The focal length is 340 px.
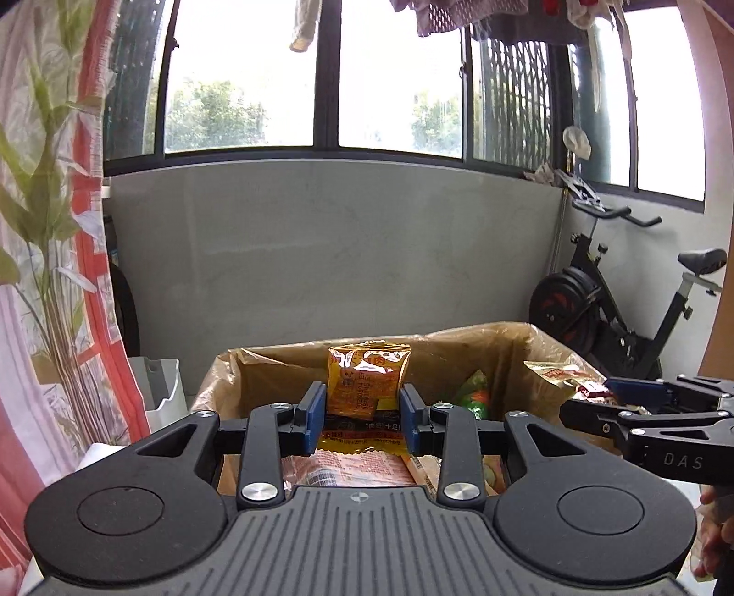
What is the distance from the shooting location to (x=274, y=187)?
49.68 inches

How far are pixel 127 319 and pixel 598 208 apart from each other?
6.444ft

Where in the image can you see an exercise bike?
[670,327]

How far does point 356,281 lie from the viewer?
4.915ft

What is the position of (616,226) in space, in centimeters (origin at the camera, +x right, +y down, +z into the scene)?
(133.2, -43.3, 138.0)

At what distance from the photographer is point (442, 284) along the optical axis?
1640 mm

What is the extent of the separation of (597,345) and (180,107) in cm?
217.6

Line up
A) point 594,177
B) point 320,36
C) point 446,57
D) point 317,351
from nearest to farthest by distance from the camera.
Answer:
point 317,351
point 320,36
point 446,57
point 594,177

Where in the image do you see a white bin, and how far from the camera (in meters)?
(160, 390), 0.979 meters

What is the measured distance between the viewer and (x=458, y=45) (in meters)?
1.382

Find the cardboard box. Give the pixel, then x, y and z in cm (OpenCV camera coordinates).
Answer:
[257,366], at (-8.9, 4.9, 28.5)

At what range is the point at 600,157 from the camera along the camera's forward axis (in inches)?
59.81

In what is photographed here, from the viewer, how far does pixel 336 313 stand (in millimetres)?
1517

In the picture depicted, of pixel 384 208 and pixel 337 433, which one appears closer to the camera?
pixel 337 433

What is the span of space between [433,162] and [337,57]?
0.696m

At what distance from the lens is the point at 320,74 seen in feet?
4.172

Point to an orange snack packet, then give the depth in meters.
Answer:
[368,380], 0.141 meters

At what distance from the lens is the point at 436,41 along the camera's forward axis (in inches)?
53.16

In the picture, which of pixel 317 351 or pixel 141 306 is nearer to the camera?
pixel 317 351

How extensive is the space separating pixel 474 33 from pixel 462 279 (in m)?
1.203

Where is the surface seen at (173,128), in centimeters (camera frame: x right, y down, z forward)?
(-79.6, -77.5, 115.4)
